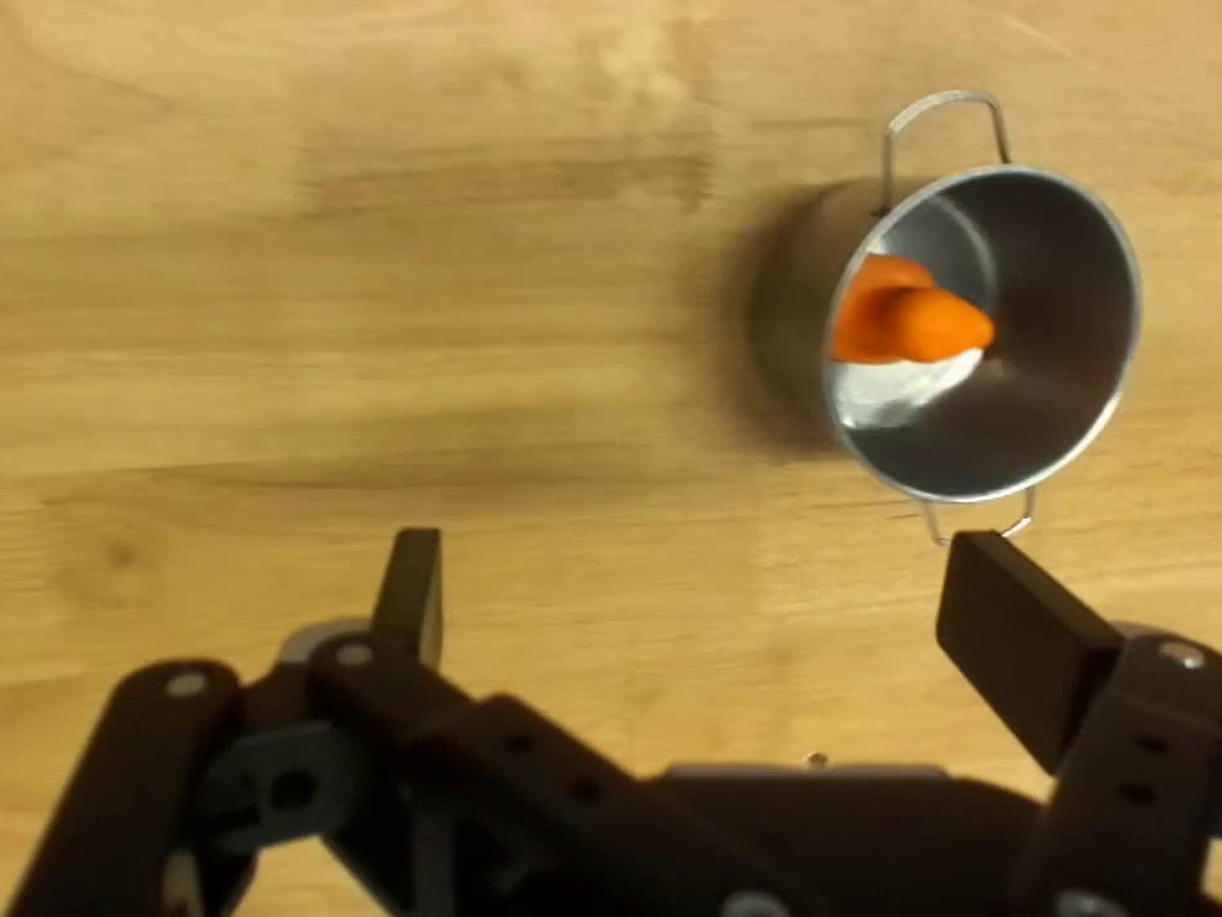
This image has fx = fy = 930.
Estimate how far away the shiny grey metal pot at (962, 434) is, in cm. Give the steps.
True size ≈ 11.4 cm
Edge pixels: (829, 188), (1090, 441)
Apparent size = √((1090 - 829)² + (441 - 188)²) = 363 px
Distance = focal length × true size / apparent size = 930 × 11.4 / 363 = 29.2 cm
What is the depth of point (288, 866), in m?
0.38
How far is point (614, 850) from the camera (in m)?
0.07
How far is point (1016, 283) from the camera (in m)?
0.31
